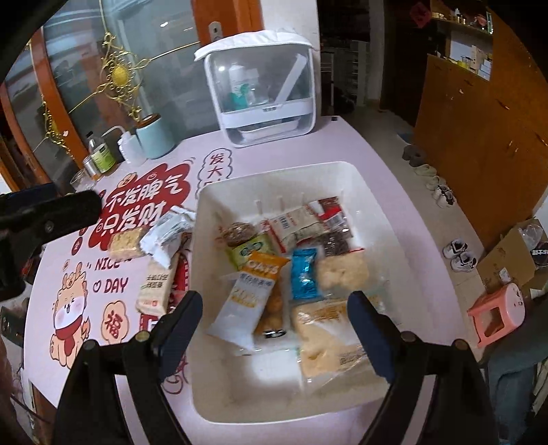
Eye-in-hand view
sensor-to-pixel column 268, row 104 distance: 43.5 cm
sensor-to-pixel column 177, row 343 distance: 7.8 cm
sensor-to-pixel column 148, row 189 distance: 48.4 cm
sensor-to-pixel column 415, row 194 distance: 134.3 cm
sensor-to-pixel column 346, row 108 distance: 215.0 cm
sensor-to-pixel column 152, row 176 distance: 51.7 cm
